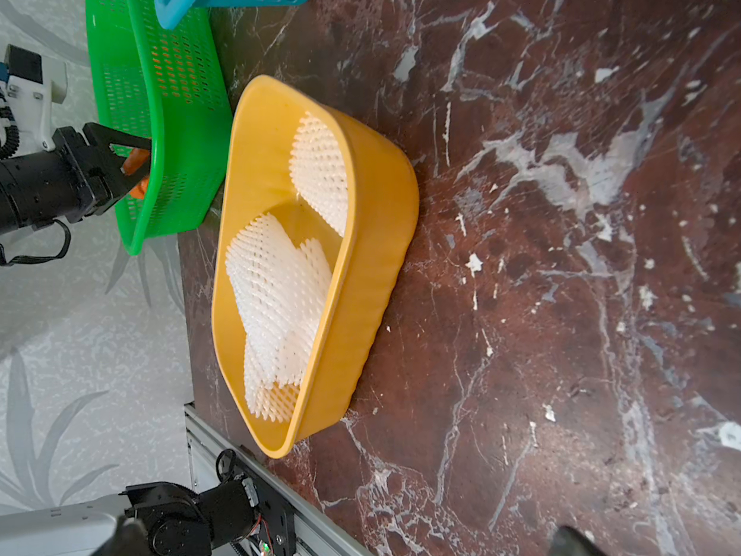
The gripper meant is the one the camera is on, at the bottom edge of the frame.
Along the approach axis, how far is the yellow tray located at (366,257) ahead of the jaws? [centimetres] 15.4 centimetres or so.
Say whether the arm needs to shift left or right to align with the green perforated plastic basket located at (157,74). That's left.
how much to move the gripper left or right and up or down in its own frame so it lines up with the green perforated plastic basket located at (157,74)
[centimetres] The in-plane displacement from the gripper axis to the green perforated plastic basket located at (157,74) amounts to 18.0 centimetres left and 10.7 centimetres up.
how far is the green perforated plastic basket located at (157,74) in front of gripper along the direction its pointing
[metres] The green perforated plastic basket located at (157,74): 0.368 metres.
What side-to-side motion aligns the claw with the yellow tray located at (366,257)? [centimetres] Looks like 1.1 centimetres right.
